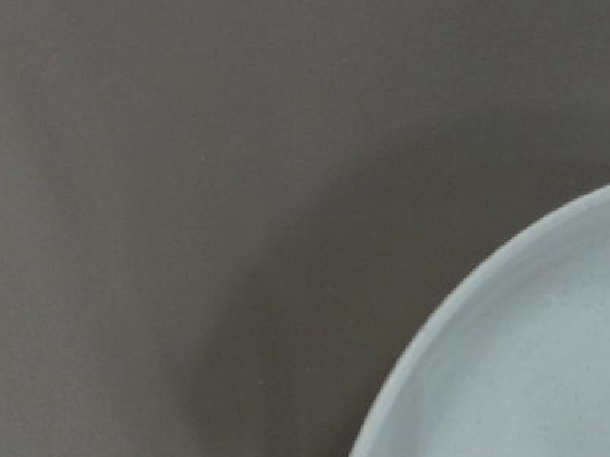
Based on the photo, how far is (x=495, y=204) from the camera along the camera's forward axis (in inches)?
6.80

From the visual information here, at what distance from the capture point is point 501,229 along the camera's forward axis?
0.173 m

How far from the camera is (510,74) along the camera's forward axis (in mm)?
174

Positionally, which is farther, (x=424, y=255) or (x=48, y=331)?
(x=424, y=255)

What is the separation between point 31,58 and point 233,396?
3.44 inches

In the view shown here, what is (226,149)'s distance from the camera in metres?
0.156

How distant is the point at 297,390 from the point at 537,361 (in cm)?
6.1

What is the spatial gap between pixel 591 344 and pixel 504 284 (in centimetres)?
3.2

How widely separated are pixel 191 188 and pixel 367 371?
0.200ft

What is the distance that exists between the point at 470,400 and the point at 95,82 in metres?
0.115

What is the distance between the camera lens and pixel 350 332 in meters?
0.163

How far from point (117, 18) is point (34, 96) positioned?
0.025 metres

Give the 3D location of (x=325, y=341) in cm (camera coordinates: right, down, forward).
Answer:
(0.5, 2.7, 16.2)

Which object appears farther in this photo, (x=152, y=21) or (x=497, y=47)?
(x=497, y=47)

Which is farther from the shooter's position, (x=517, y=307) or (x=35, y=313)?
(x=517, y=307)

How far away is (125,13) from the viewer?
0.495ft

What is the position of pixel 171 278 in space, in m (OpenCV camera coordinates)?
(-0.030, 0.011, 0.153)

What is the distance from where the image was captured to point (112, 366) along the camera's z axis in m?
0.150

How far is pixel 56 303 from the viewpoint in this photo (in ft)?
0.483

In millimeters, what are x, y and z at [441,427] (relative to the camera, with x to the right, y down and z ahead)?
(33, 48, 163)

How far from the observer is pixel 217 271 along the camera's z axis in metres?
0.156
